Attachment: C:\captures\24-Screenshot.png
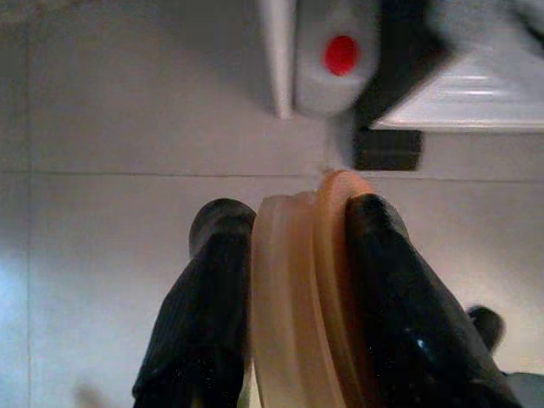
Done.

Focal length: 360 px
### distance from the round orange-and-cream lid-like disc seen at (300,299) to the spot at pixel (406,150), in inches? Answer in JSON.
{"result_in": 22.3}

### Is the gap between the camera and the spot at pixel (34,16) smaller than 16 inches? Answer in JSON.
{"result": false}

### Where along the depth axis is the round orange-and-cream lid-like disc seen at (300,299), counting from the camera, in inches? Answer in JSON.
{"result_in": 2.8}

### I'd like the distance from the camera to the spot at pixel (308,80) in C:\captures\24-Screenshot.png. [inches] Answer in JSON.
{"result_in": 17.4}

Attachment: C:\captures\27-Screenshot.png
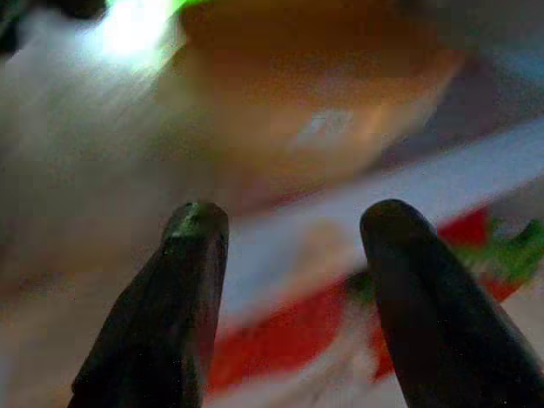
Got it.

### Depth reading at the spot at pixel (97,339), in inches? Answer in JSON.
{"result_in": 2.4}

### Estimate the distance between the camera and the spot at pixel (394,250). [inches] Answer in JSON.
{"result_in": 3.2}

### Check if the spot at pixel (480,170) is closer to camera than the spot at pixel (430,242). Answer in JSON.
{"result": false}

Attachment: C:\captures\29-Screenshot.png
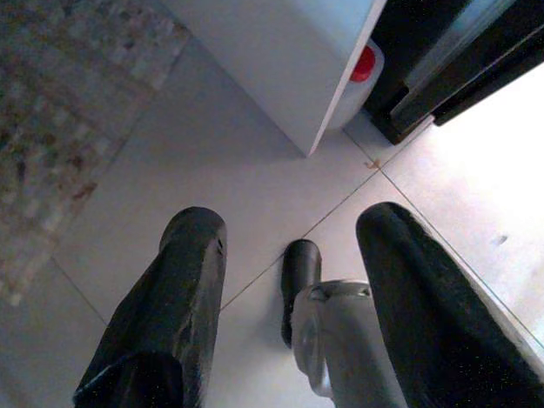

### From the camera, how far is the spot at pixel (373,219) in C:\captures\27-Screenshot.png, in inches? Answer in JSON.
{"result_in": 3.8}

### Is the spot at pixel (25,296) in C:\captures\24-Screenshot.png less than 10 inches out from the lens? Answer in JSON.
{"result": false}

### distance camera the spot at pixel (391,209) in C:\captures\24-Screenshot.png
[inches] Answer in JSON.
{"result_in": 3.4}

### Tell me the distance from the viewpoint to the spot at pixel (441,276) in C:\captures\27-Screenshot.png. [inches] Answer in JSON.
{"result_in": 2.6}

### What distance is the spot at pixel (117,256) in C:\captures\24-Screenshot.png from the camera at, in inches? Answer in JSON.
{"result_in": 24.7}

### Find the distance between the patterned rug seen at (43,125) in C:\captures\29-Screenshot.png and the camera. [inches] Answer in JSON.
{"result_in": 26.4}

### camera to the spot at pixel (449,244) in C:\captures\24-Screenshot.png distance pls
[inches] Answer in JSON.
{"result_in": 24.5}

